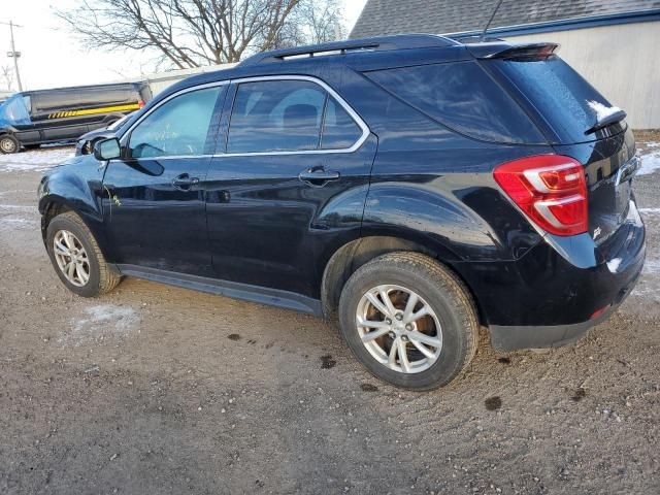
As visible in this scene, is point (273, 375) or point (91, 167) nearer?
point (273, 375)

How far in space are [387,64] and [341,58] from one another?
31 cm

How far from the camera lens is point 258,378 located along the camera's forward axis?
3193 millimetres

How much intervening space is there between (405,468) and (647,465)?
1037 millimetres

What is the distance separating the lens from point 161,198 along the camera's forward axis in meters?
3.64

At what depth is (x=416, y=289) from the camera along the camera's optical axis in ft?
8.86

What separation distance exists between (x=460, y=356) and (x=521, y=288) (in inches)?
18.8

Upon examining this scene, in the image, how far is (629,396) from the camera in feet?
9.04

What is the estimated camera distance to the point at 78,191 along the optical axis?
13.7 feet

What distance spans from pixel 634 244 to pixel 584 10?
44.7 feet

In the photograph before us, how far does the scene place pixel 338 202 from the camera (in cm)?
287

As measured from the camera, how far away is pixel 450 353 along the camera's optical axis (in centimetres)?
271

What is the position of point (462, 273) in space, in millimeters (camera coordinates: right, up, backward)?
(662, -131, -2623)

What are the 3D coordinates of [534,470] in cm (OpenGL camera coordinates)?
(90, -98, -231)

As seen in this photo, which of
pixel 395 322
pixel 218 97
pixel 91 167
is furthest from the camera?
pixel 91 167

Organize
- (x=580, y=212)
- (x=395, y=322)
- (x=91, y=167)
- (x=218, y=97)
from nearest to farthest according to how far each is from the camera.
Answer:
(x=580, y=212)
(x=395, y=322)
(x=218, y=97)
(x=91, y=167)

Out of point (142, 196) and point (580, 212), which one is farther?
point (142, 196)

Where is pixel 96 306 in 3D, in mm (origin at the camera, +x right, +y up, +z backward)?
(-1964, -499, -4414)

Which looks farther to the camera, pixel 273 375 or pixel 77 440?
pixel 273 375

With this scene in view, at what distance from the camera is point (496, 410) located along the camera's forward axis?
274 centimetres

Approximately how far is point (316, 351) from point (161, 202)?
4.85 feet

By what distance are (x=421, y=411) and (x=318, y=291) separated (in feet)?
3.01

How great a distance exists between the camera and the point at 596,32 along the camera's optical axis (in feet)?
45.0
